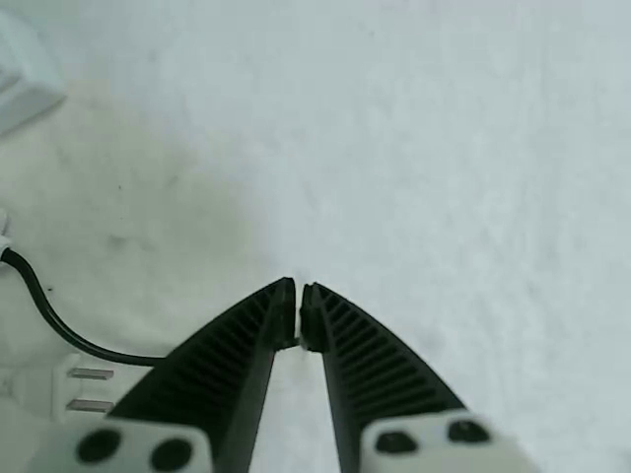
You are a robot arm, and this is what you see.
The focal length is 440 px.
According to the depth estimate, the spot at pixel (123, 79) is 160 mm from the camera.
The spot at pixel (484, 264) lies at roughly 167 mm from the camera.
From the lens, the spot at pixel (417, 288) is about 168 mm away.
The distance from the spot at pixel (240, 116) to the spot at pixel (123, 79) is 43 mm.
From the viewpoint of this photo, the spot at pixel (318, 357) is 170 mm away.
